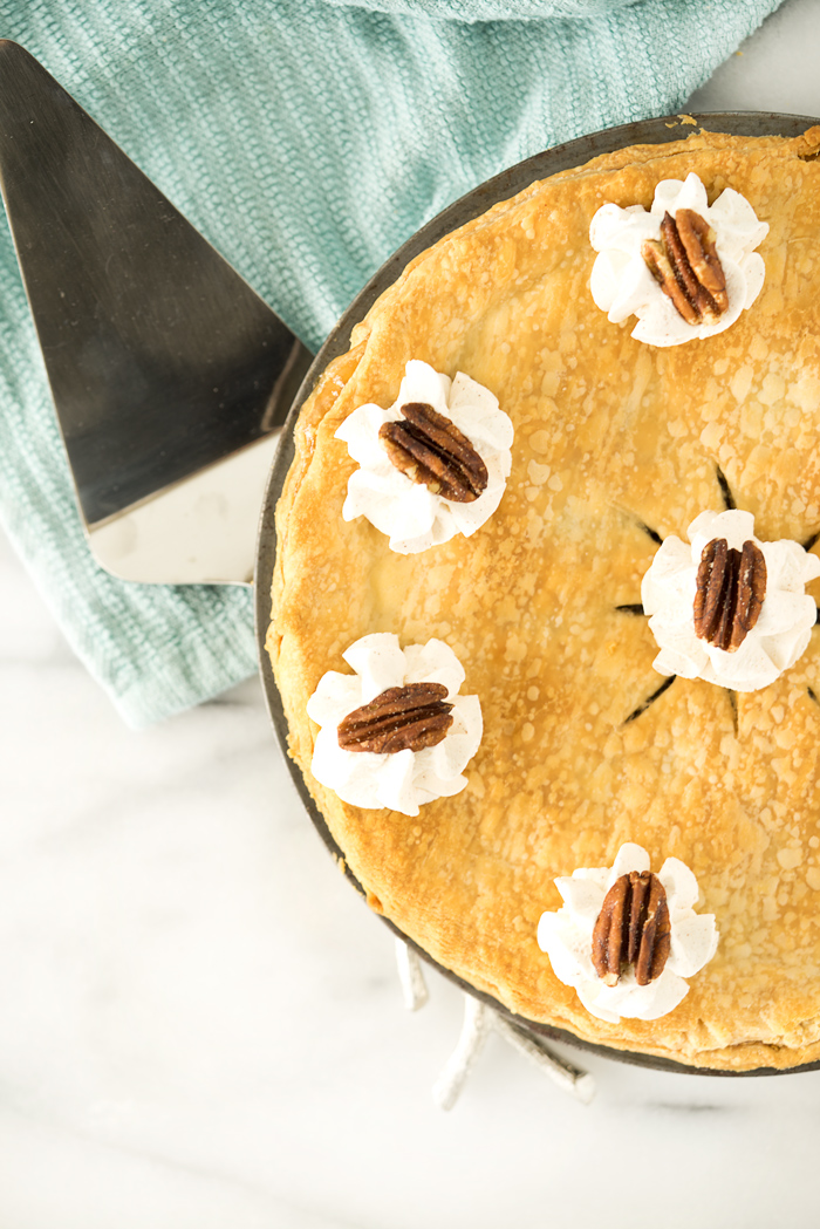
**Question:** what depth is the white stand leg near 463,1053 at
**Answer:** Approx. 16.9in.

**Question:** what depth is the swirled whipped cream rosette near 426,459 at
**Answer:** Approx. 12.4in.

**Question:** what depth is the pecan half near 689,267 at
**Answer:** Approx. 12.6in.

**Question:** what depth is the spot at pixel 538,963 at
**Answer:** Approx. 13.5in.

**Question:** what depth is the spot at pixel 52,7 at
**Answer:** Approx. 15.4in.

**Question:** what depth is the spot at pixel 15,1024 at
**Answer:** Approx. 17.5in.

